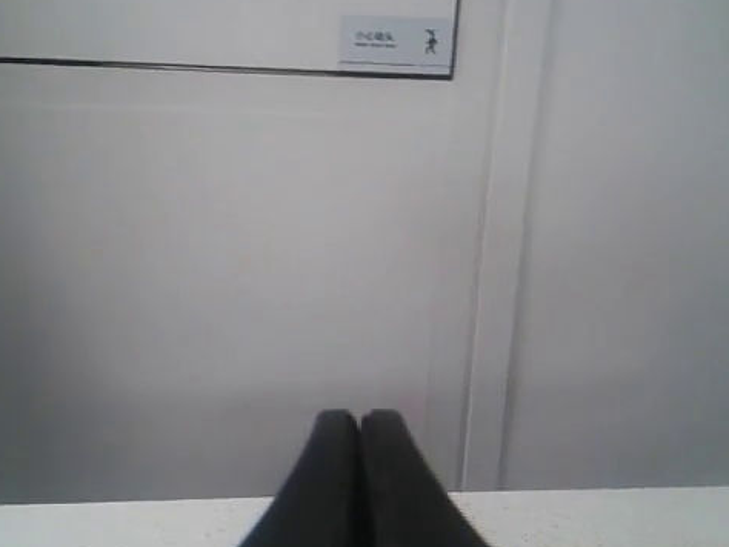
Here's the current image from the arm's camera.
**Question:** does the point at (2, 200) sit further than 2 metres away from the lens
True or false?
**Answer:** false

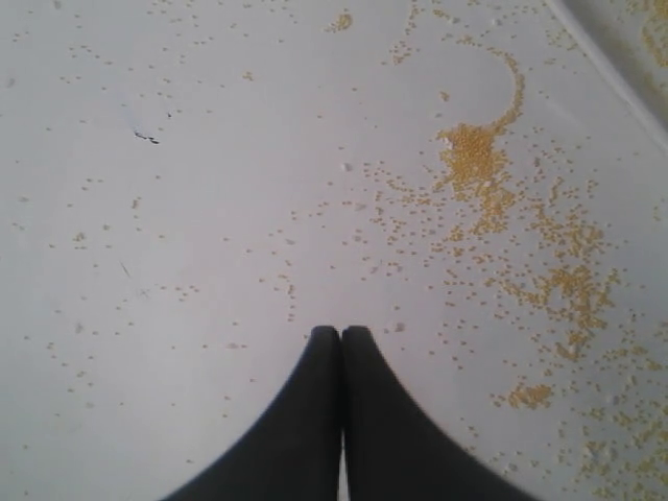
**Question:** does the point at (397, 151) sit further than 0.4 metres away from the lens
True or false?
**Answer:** false

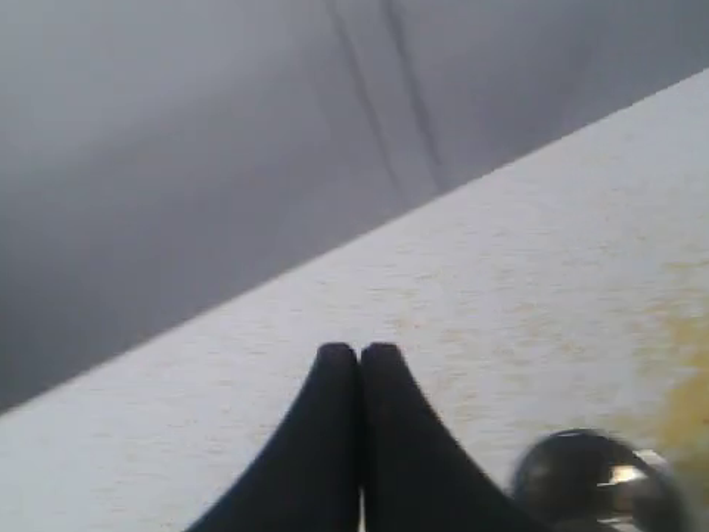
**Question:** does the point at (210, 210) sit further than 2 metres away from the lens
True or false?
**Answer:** false

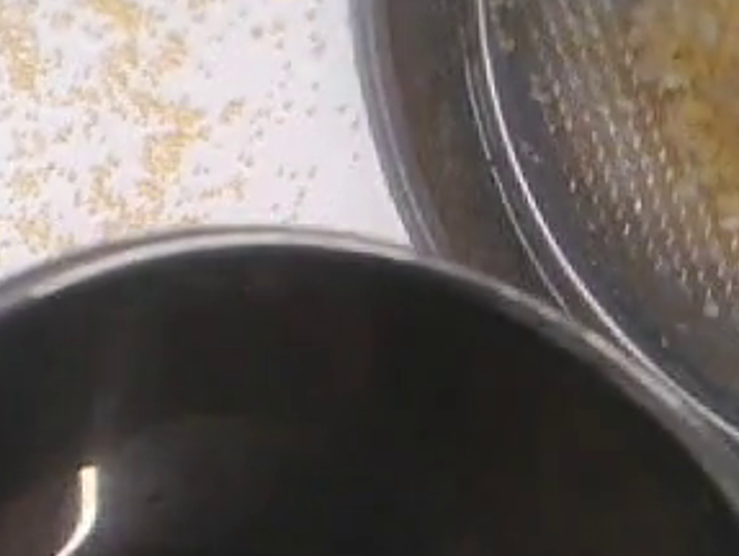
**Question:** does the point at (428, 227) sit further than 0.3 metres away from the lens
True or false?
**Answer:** false

